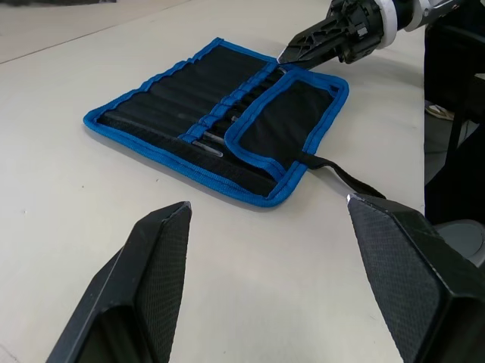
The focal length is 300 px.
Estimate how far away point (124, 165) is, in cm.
21.5
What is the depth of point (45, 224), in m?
0.173
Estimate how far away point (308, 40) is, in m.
0.309
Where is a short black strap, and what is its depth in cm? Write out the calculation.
Position in the image: (314, 162)
Edge pixels: (299, 154), (384, 196)
Apparent span = sqrt((384 - 299)^2 + (196 - 154)^2) = 95 px
Actual span: about 6.8 cm
Depth = focal length * actual span / apparent span = 300 * 6.8 / 95 = 21.5 cm
